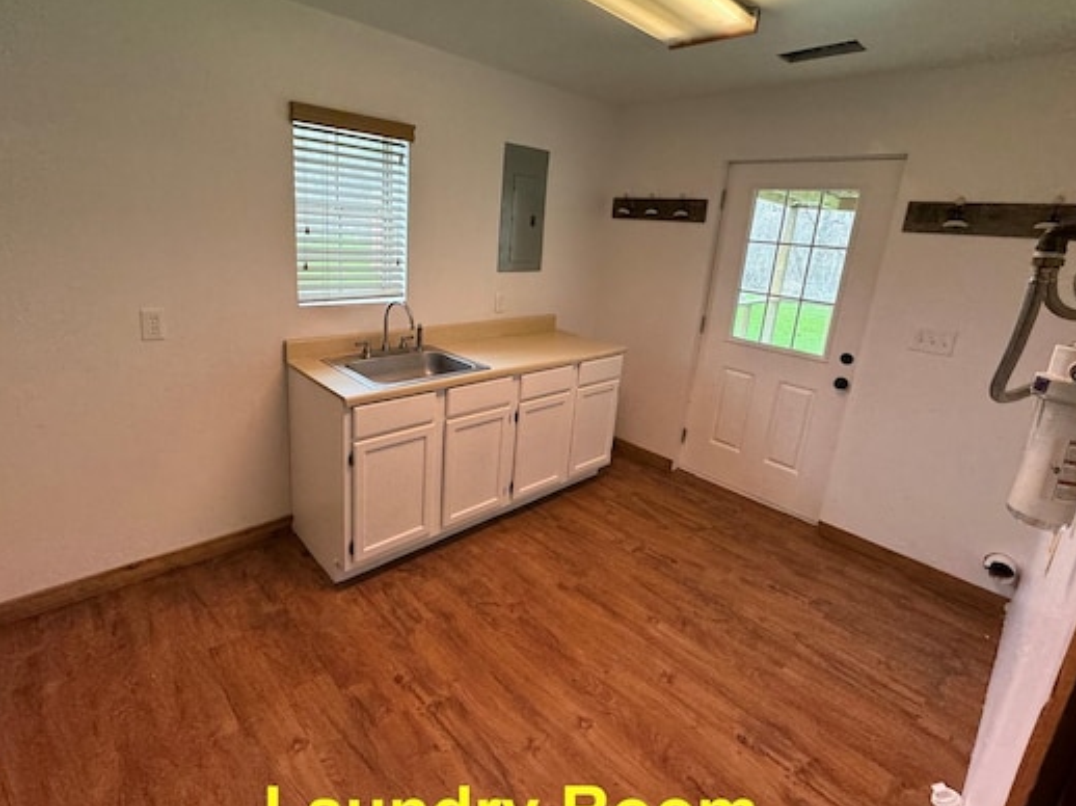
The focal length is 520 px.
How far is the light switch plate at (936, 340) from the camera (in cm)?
240.0
